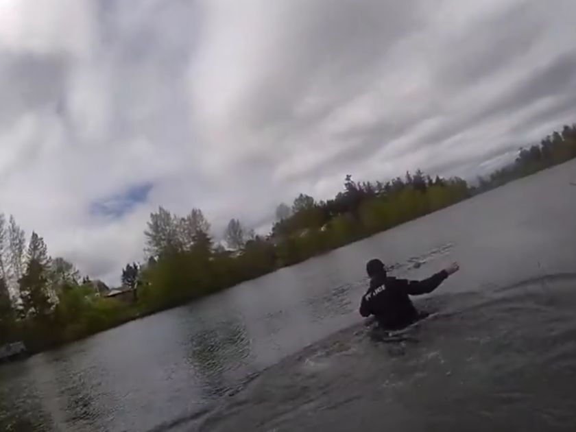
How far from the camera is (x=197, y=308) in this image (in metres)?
13.6

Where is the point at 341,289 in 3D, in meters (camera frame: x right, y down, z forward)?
(1.50, 2.04, 14.21)

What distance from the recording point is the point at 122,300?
344 inches

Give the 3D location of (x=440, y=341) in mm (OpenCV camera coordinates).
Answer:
(2357, 1943, 7730)

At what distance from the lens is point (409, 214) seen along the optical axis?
10.9 meters

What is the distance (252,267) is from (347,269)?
5.38 m

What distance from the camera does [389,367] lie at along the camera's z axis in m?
7.44

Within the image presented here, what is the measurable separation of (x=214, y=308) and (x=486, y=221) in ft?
31.2

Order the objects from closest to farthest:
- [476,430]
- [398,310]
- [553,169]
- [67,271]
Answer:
[476,430]
[67,271]
[398,310]
[553,169]

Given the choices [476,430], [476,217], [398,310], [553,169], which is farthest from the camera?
[476,217]

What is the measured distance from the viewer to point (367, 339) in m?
8.79

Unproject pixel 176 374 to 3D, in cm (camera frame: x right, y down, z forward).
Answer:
(-239, 343, 1139)

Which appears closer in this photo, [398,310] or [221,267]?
[398,310]

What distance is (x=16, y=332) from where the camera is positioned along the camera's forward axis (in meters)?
5.70

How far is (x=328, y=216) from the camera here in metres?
10.5

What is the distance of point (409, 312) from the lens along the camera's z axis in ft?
28.7

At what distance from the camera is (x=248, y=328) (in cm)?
1414

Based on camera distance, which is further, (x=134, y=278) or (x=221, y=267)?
(x=221, y=267)

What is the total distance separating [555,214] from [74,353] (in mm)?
12502

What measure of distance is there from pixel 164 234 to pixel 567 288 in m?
7.60

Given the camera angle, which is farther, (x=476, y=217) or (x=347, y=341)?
(x=476, y=217)

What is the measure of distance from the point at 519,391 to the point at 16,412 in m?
7.65

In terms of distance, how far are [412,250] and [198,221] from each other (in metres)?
7.21
